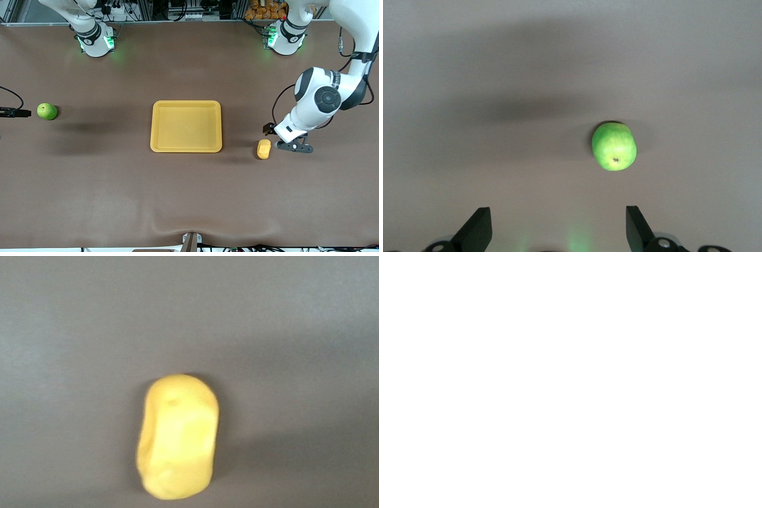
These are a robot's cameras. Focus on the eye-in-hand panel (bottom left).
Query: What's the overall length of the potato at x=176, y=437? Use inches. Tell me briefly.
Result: It's 3.8 inches long.
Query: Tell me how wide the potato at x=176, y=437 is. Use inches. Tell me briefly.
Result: Roughly 2.3 inches.
